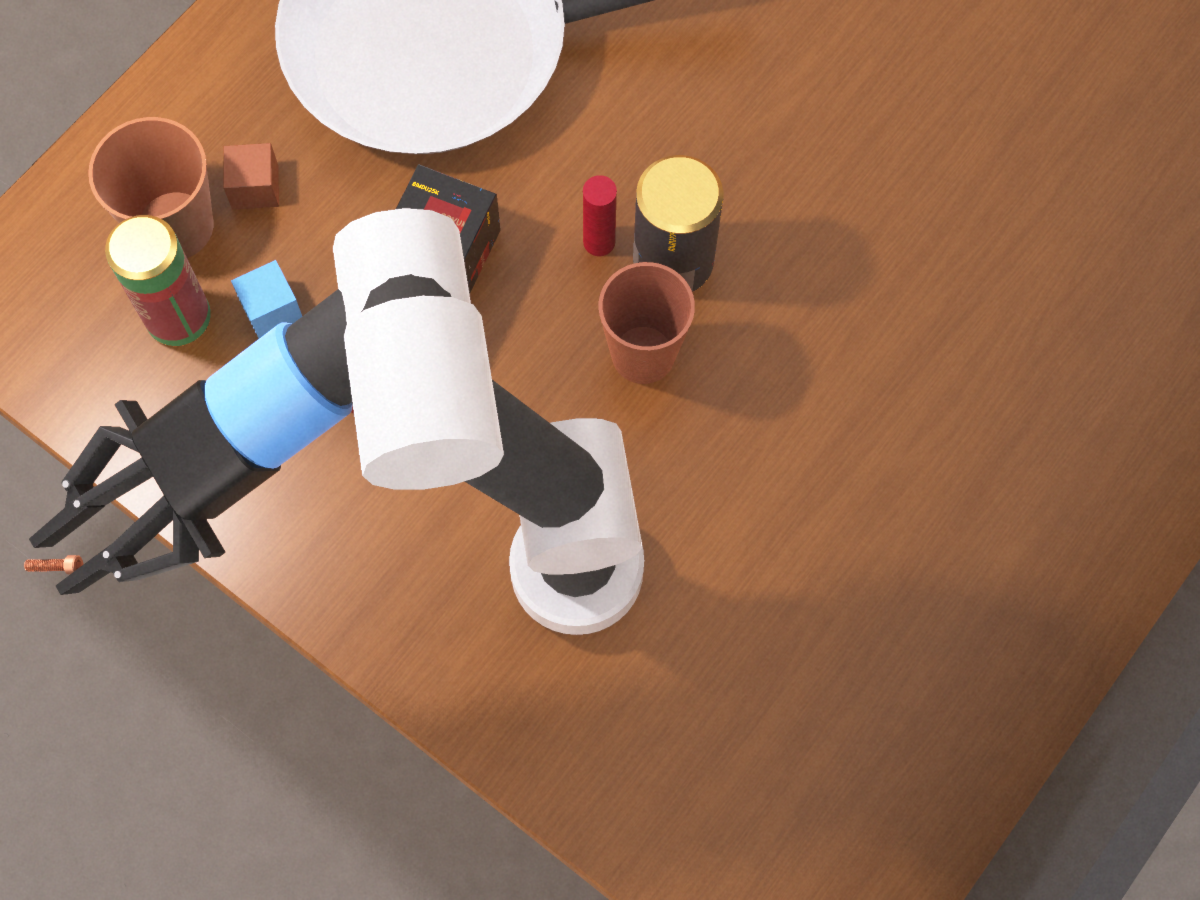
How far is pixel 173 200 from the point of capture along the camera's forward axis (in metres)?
1.491

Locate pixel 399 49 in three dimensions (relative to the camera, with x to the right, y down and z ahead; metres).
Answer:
(-0.171, -0.341, 1.540)

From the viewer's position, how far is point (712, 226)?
1372 mm

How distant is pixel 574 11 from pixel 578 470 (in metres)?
0.528

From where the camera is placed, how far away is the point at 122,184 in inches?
56.97

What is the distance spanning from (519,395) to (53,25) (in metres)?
1.156

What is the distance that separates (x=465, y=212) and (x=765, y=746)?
1.552 ft

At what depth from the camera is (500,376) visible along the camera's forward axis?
144.5 cm

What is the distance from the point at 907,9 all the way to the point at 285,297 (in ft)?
1.939

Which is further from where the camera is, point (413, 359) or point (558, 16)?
point (558, 16)

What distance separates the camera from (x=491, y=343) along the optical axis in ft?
4.771

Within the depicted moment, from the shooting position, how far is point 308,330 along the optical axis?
1.086 m

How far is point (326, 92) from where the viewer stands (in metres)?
1.526

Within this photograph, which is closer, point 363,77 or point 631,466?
point 631,466

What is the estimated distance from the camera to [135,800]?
1.954 meters

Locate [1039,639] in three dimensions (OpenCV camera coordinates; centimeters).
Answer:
(33.4, 14.4, 137.4)

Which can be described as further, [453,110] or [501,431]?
[453,110]
